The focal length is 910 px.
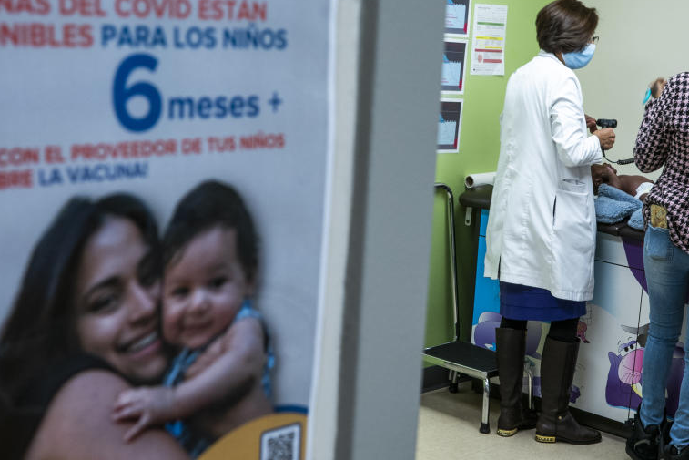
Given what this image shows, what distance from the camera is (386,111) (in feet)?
2.33

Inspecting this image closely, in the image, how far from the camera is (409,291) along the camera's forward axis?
2.48 ft

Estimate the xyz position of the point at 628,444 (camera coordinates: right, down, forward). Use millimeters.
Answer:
(1110, 836, 3542)

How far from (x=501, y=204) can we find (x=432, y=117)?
9.49 feet

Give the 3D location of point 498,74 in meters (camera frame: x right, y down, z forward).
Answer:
(0.73, -0.74, 4.28)

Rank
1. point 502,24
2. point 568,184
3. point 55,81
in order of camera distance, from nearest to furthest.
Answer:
point 55,81, point 568,184, point 502,24

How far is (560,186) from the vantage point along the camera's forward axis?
3.43m

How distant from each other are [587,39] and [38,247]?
125 inches

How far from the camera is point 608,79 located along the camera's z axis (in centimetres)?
446

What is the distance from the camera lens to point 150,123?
1.92 feet

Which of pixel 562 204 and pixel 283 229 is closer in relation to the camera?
pixel 283 229

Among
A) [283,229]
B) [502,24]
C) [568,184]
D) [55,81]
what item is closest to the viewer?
[55,81]

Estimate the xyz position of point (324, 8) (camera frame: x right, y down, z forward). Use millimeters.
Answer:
(-15, -163, 669)

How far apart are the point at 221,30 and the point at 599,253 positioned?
10.6 ft

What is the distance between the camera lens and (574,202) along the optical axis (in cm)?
344

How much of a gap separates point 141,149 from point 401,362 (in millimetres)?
303

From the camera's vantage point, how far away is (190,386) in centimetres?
64

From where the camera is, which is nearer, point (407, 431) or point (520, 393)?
point (407, 431)

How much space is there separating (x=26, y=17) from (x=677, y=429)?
3212 millimetres

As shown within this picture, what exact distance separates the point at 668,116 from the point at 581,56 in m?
0.56

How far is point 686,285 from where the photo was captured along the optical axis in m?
3.22

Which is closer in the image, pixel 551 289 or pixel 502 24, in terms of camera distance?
pixel 551 289

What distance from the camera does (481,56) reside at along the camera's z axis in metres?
4.19
